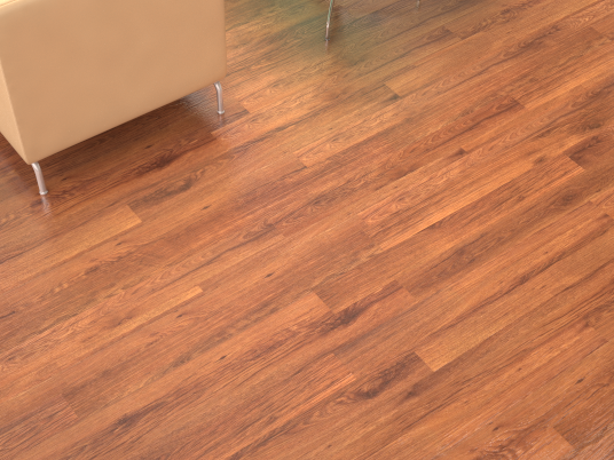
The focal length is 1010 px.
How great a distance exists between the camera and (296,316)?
339 centimetres

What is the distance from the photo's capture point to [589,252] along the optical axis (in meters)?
3.62

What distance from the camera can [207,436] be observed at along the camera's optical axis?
3.06 meters

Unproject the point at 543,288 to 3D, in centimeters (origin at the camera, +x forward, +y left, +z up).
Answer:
(350, -82, -21)

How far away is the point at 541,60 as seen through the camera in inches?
172

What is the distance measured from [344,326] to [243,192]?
2.35 ft

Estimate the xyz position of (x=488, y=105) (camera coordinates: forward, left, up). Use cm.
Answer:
(415, -74, 50)

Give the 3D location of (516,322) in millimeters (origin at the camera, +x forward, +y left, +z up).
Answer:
(3391, -705, -311)

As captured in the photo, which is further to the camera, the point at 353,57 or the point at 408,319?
the point at 353,57

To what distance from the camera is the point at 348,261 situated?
3.56 m

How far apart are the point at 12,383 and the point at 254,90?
1.62m

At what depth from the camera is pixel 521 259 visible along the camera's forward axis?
3.59 metres

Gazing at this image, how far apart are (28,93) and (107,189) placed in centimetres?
50

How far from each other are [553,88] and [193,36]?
1.52 meters

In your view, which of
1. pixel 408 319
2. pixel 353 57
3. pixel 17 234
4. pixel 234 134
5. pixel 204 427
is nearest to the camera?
pixel 204 427

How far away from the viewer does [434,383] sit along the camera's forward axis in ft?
10.5

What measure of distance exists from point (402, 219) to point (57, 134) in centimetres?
126

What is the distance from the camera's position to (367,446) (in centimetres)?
304

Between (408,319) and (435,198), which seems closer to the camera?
(408,319)

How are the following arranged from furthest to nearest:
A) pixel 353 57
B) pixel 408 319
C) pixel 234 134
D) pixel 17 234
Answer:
pixel 353 57 → pixel 234 134 → pixel 17 234 → pixel 408 319

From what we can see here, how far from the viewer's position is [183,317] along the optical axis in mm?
3370

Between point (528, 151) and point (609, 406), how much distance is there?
1187 millimetres

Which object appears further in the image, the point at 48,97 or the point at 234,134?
the point at 234,134
